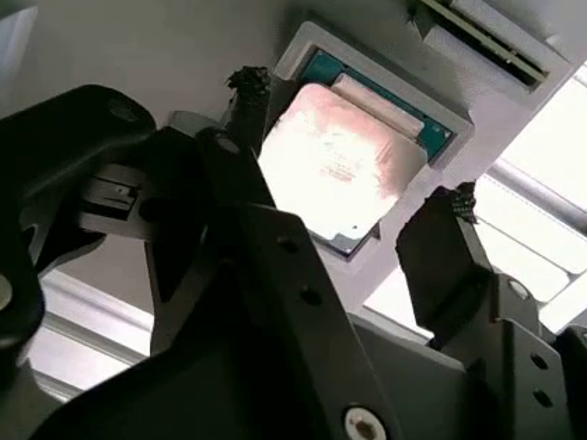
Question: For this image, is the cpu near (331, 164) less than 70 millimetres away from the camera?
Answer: no

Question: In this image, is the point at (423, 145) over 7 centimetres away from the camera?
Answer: yes

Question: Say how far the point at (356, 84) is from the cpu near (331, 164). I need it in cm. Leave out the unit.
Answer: 2.5

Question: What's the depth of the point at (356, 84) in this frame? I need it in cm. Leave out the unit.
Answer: 15.2

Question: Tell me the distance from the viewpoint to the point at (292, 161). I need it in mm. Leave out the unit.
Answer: 165

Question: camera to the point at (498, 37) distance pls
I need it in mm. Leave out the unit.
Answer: 130

